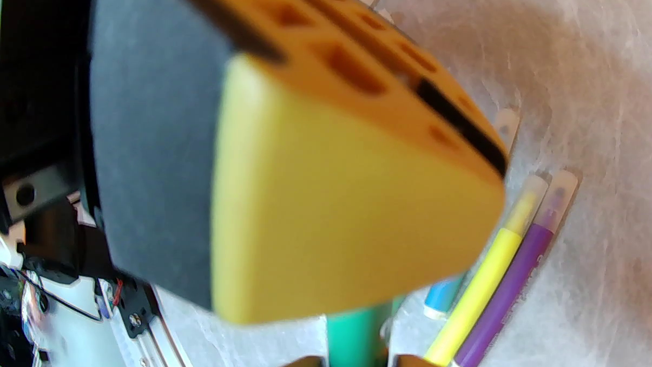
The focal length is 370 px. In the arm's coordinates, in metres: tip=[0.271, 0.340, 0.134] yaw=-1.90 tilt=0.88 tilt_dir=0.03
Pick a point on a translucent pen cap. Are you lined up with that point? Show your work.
Translucent pen cap: at (561, 190)
Where the gripper would land if it went straight down: (357, 359)
Error right in the image ≈ 0.084 m
Error up in the image ≈ 0.072 m
Image right, in the arm's axes = (cos(yaw), sin(yaw)) = (cos(-1.90), sin(-1.90)) = (-0.323, -0.946)
Image up, in the arm's axes = (-sin(yaw), cos(yaw)) = (0.946, -0.323)
Move = error right × image right + error up × image up = 0.084 × (-0.323, -0.946) + 0.072 × (0.946, -0.323) = (0.041, -0.103) m
New position = tip + move = (0.271, 0.340) + (0.041, -0.103) = (0.312, 0.237) m
Distance to move = √(0.041² + (-0.103)²) = 0.111 m
Lined up (within 0.02 m)? 0.111 ≥ 0.02, so no
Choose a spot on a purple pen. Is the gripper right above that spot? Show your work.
Purple pen: at (508, 296)
Where the gripper would land if it went straight down: (357, 359)
Error right in the image ≈ 0.044 m
Error up in the image ≈ 0.013 m
Image right, in the arm's axes = (cos(yaw), sin(yaw)) = (cos(-1.90), sin(-1.90)) = (-0.323, -0.946)
Image up, in the arm's axes = (-sin(yaw), cos(yaw)) = (0.946, -0.323)
Move = error right × image right + error up × image up = 0.044 × (-0.323, -0.946) + 0.013 × (0.946, -0.323) = (-0.002, -0.046) m
New position = tip + move = (0.271, 0.340) + (-0.002, -0.046) = (0.269, 0.294) m
Distance to move = √((-0.002)² + (-0.046)²) = 0.046 m
Lined up (within 0.02 m)? 0.046 ≥ 0.02, so no
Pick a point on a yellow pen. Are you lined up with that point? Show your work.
Yellow pen: at (489, 275)
Where the gripper would land if it went straight down: (357, 359)
Error right in the image ≈ 0.033 m
Error up in the image ≈ 0.027 m
Image right, in the arm's axes = (cos(yaw), sin(yaw)) = (cos(-1.90), sin(-1.90)) = (-0.323, -0.946)
Image up, in the arm's axes = (-sin(yaw), cos(yaw)) = (0.946, -0.323)
Move = error right × image right + error up × image up = 0.033 × (-0.323, -0.946) + 0.027 × (0.946, -0.323) = (0.015, -0.040) m
New position = tip + move = (0.271, 0.340) + (0.015, -0.040) = (0.286, 0.300) m
Distance to move = √(0.015² + (-0.040)²) = 0.043 m
Lined up (within 0.02 m)? 0.043 ≥ 0.02, so no
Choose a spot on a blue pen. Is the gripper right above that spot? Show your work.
Blue pen: at (441, 296)
Where the gripper would land if it went straight down: (357, 359)
Error right in the image ≈ 0.004 m
Error up in the image ≈ 0.017 m
Image right, in the arm's axes = (cos(yaw), sin(yaw)) = (cos(-1.90), sin(-1.90)) = (-0.323, -0.946)
Image up, in the arm's axes = (-sin(yaw), cos(yaw)) = (0.946, -0.323)
Move = error right × image right + error up × image up = 0.004 × (-0.323, -0.946) + 0.017 × (0.946, -0.323) = (0.015, -0.009) m
New position = tip + move = (0.271, 0.340) + (0.015, -0.009) = (0.286, 0.331) m
Distance to move = √(0.015² + (-0.009)²) = 0.017 m
Lined up (within 0.02 m)? 0.017 < 0.02, so yes
